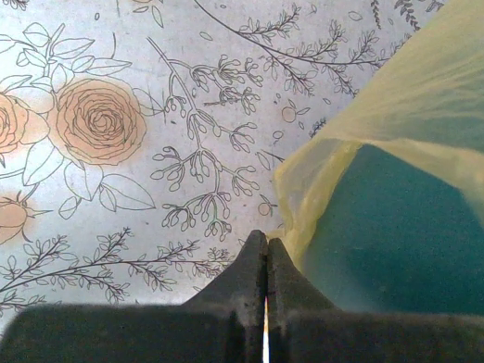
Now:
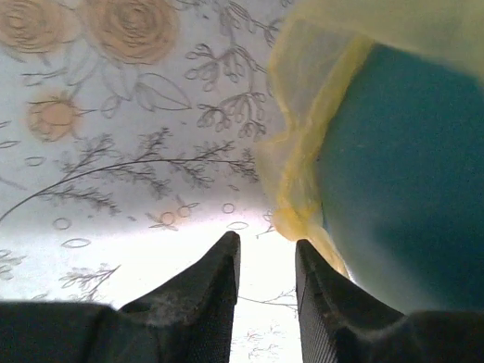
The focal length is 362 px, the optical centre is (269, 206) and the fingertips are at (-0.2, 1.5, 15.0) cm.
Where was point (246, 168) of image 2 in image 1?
[211, 268]
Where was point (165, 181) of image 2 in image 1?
[123, 285]
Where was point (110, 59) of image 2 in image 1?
[74, 160]
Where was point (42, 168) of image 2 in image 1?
out of view
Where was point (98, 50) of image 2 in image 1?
[62, 151]
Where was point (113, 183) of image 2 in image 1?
[64, 290]
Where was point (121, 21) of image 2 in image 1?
[88, 125]
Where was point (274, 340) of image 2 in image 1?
out of view
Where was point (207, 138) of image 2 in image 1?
[171, 238]
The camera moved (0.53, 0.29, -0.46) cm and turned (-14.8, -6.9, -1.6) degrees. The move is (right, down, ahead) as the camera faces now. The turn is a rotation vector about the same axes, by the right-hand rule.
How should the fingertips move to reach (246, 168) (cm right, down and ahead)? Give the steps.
In image 1: (211, 268)
Lens distortion: small
With the camera's turn undone = (211, 268) rotated by (14.8, 6.9, 1.6) degrees = (255, 173)
Disparity in x = 255 - 246 = 9 px, too small to triangulate
Depth ≈ 19.0 cm
Right of the camera = (x - centre x) × depth / focal length = (246 - 269) × 19.0 / 362 = -1.2 cm
Down from the camera = (y - centre y) × depth / focal length = (168 - 206) × 19.0 / 362 = -2.0 cm
From the fingertips = (right, down, depth) - fingertips = (-1.2, -2.0, 19.0) - (-0.2, 1.5, 15.0) = (-1.0, -3.5, 4.0) cm
Between the fingers? no
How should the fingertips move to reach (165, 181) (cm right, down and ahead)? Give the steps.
In image 1: (123, 285)
Lens distortion: small
With the camera's turn undone = (123, 285) rotated by (14.8, 6.9, 1.6) degrees = (173, 186)
Disparity in x = 173 - 165 = 8 px, too small to triangulate
Depth ≈ 17.8 cm
Right of the camera = (x - centre x) × depth / focal length = (165 - 269) × 17.8 / 362 = -5.1 cm
Down from the camera = (y - centre y) × depth / focal length = (181 - 206) × 17.8 / 362 = -1.2 cm
From the fingertips = (right, down, depth) - fingertips = (-5.1, -1.2, 17.8) - (-0.2, 1.5, 15.0) = (-4.9, -2.7, 2.8) cm
Between the fingers? no
